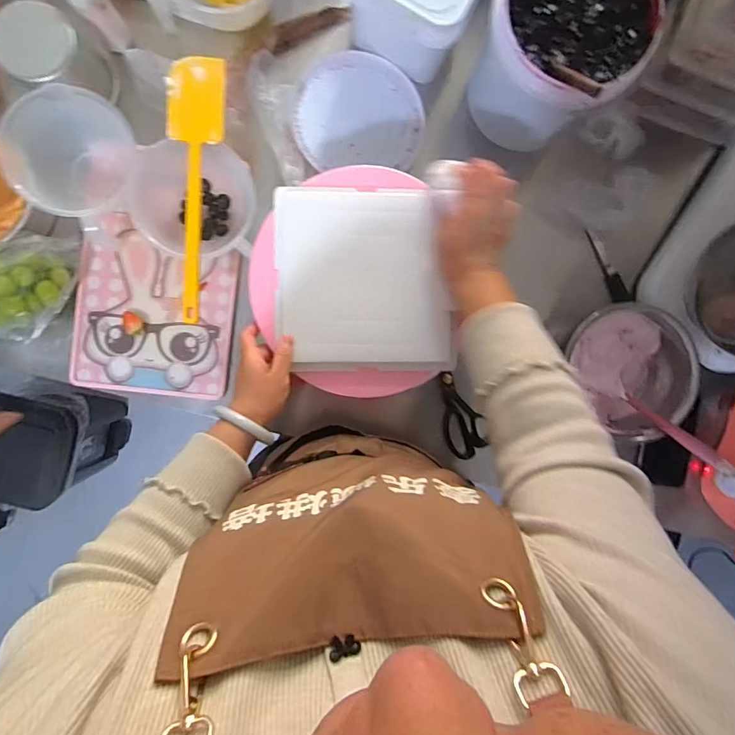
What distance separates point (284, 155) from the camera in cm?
65.6

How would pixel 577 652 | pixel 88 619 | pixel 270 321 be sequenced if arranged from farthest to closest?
pixel 270 321 → pixel 88 619 → pixel 577 652

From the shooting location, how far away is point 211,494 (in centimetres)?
46.1

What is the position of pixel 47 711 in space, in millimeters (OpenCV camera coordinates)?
(-159, 171, 229)

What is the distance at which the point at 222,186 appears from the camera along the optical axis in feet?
2.119

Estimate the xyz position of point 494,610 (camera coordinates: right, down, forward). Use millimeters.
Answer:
(72, 136, 253)

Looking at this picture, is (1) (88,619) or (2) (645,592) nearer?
(2) (645,592)

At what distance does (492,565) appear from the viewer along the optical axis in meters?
0.282

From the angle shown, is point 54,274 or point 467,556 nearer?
point 467,556

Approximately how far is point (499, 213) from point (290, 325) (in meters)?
0.284

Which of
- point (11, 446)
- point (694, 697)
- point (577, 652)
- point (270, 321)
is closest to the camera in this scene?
point (694, 697)

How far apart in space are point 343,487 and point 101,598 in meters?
0.209

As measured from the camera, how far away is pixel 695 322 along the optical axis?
63.7 centimetres

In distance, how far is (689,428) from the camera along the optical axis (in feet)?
2.284

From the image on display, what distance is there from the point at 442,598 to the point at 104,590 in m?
0.287

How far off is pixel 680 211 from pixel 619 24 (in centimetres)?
30.6

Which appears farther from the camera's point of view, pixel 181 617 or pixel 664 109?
pixel 664 109

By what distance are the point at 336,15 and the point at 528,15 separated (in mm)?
285

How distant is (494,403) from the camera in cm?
44.9

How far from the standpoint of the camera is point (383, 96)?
66.9cm

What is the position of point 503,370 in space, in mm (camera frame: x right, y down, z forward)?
(136, 3, 446)

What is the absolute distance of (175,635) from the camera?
269 mm

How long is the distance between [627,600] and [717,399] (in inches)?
24.96
